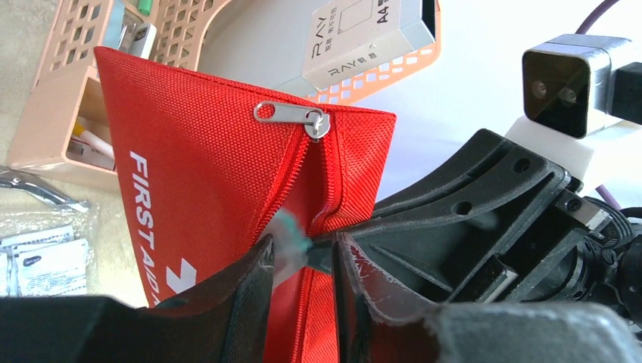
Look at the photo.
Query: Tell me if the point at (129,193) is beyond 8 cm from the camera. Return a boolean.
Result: true
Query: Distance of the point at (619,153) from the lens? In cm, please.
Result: 14.8 cm
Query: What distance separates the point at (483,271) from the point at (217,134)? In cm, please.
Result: 13.6 cm
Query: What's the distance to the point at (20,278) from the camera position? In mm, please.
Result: 246 mm
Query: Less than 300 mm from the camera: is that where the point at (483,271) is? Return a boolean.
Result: true
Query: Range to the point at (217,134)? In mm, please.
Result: 124 mm
